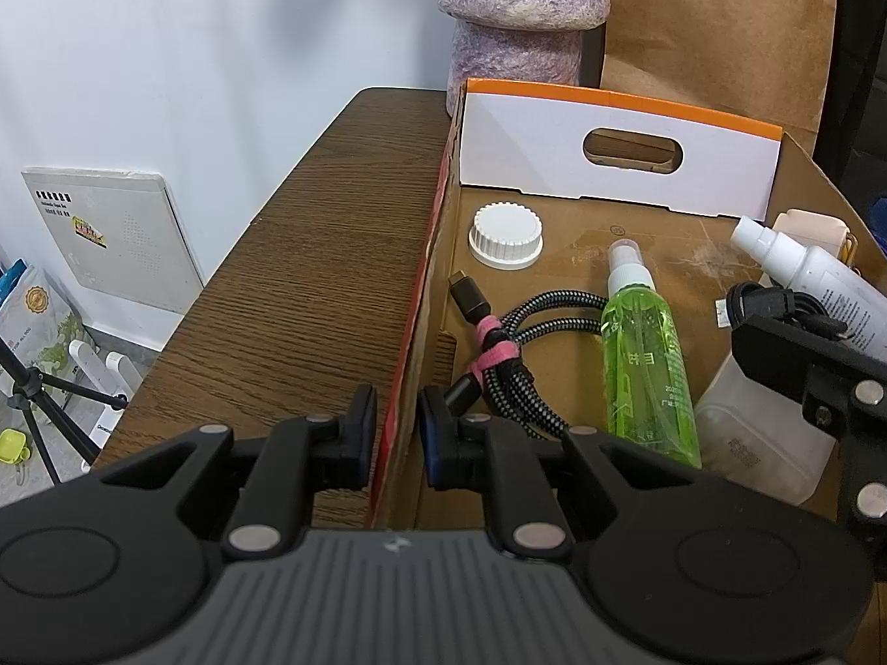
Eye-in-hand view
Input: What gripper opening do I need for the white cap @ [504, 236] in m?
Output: 0.038 m
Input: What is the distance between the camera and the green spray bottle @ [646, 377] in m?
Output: 0.162 m
